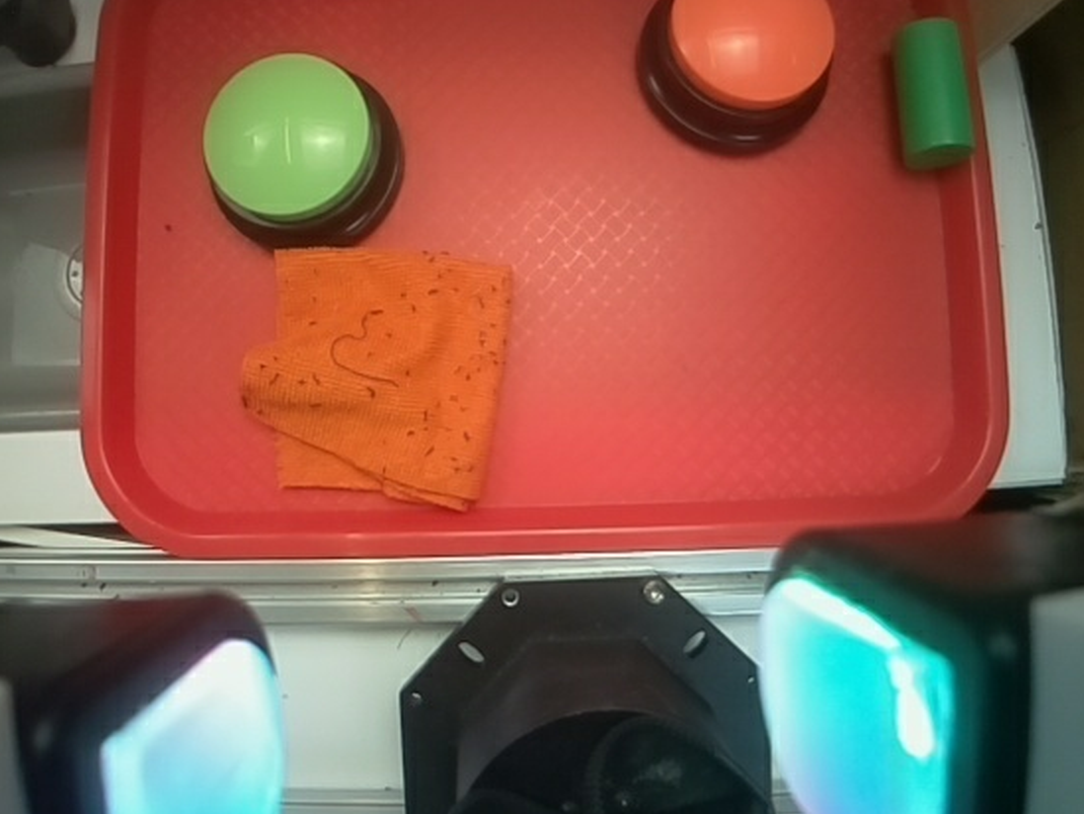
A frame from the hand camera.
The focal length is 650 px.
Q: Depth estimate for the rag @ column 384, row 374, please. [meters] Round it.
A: Depth: 0.26 meters.
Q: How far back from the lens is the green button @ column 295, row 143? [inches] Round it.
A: Maybe 10 inches.
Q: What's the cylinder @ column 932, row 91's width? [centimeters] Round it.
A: 3 centimeters or so.
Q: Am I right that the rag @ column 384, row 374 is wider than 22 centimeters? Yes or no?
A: No
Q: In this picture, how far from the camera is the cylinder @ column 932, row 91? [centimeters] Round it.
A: Estimated at 28 centimeters.
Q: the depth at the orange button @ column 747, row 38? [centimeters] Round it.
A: The orange button @ column 747, row 38 sits about 26 centimeters away.
